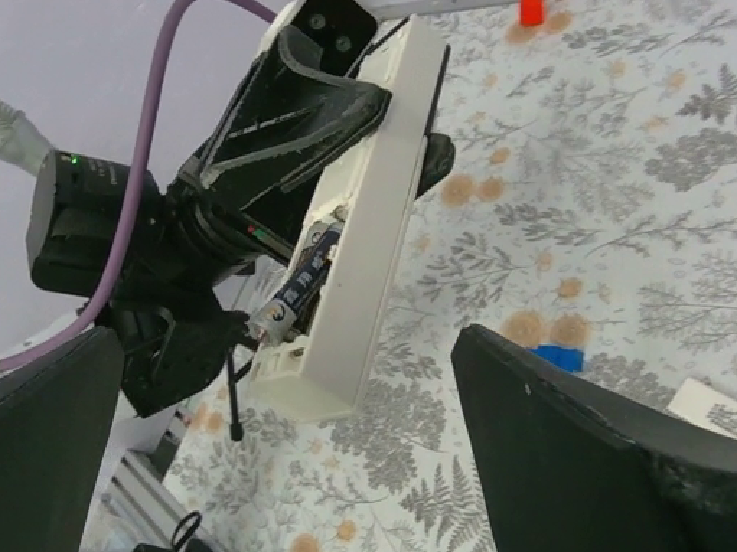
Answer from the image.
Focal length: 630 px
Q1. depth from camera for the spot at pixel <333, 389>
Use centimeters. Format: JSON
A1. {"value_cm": 15.9}

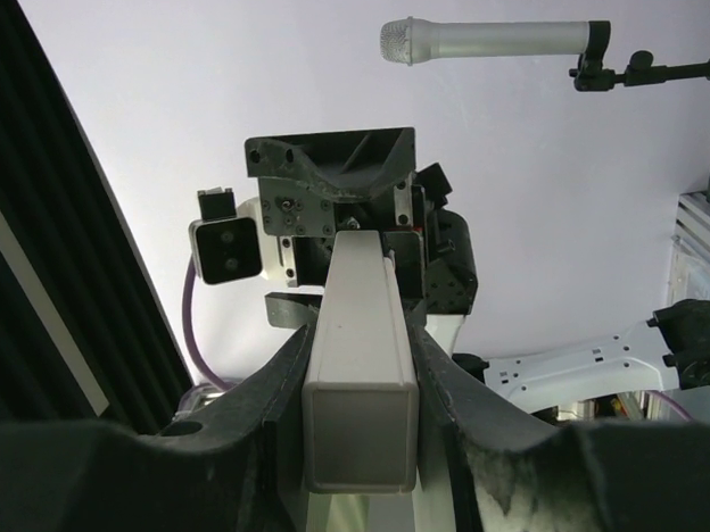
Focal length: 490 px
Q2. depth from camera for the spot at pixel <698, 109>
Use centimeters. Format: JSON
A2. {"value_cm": 68.0}

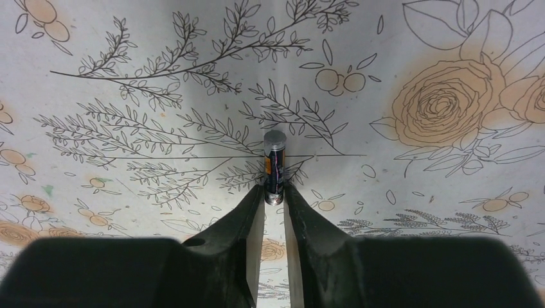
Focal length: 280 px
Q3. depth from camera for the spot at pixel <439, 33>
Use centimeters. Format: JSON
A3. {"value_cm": 9.3}

